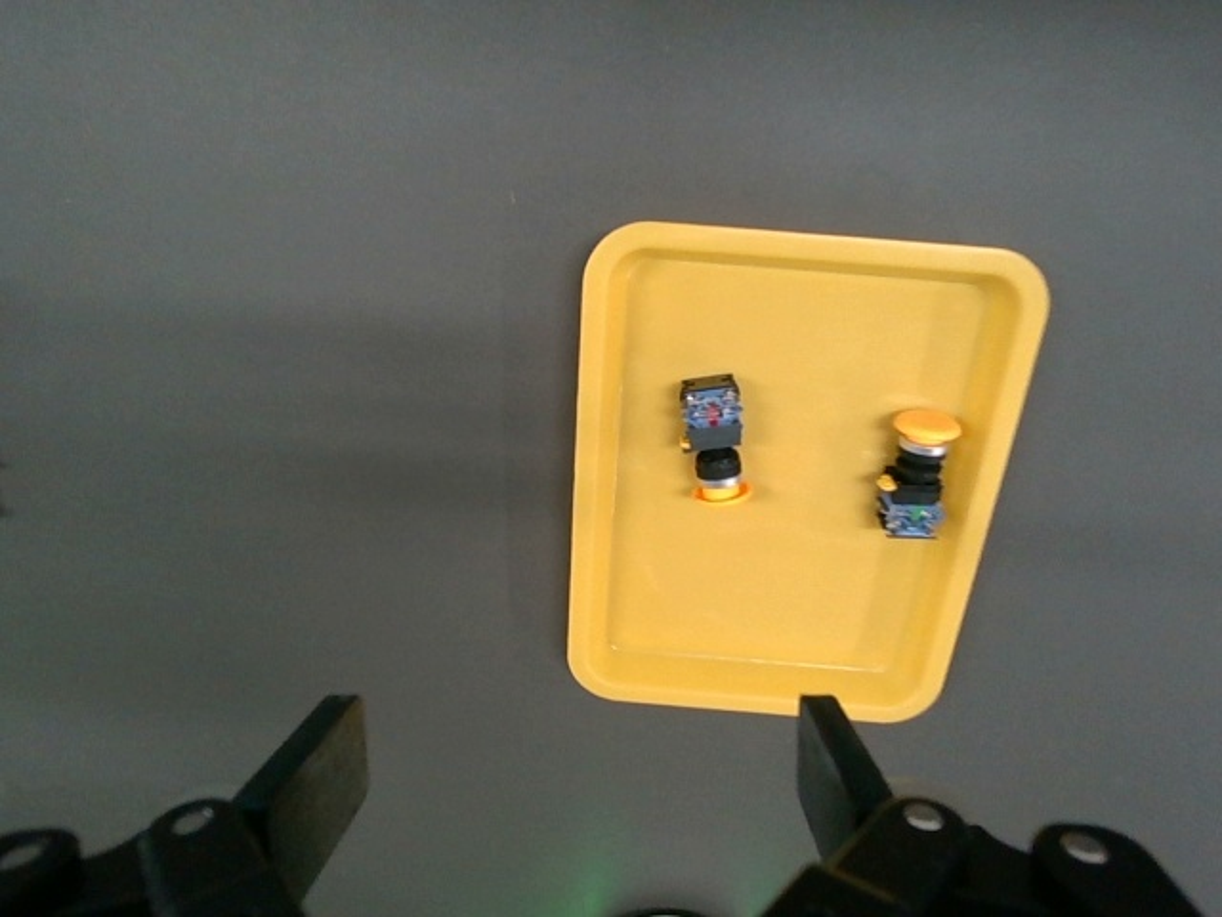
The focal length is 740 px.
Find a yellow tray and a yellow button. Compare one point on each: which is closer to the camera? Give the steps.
Yellow tray: at (766, 600), depth ≈ 53.0 cm
Yellow button: at (927, 428), depth ≈ 44.6 cm
Comparison: 44.6 < 53.0
Closer: yellow button
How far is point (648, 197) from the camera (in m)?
0.434
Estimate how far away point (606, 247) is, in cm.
41.8
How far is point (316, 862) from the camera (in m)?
0.128
